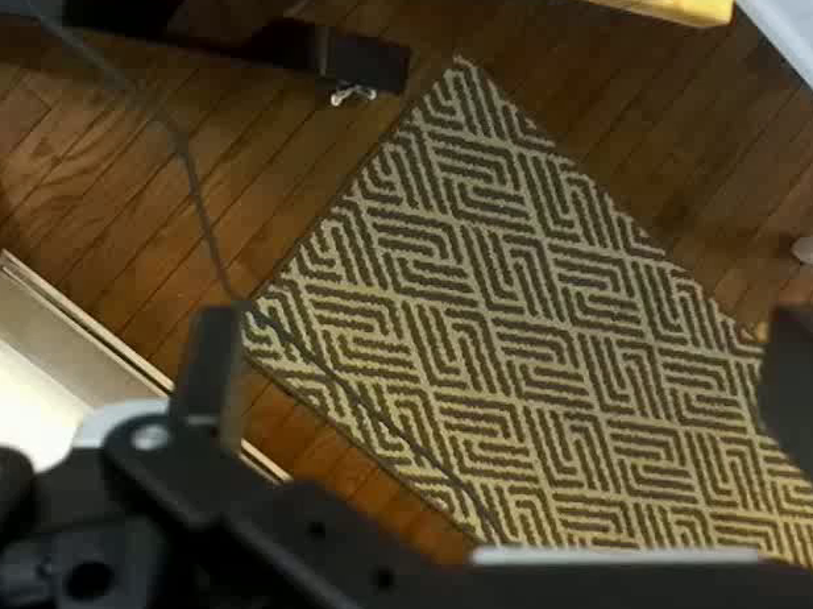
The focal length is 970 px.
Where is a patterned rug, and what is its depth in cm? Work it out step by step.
Pixel: (526, 334)
Endpoints: (460, 531), (693, 278)
Span in the image = √((693 − 460)² + (531 − 278)²) = 344 px
Real span ≈ 58.0 cm
Depth = focal length × real span ÷ span in the image = 970 × 58.0 ÷ 344 = 163.5 cm
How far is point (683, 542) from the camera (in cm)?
166.5
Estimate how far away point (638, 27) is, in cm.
159.8
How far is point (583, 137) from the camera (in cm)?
158.3
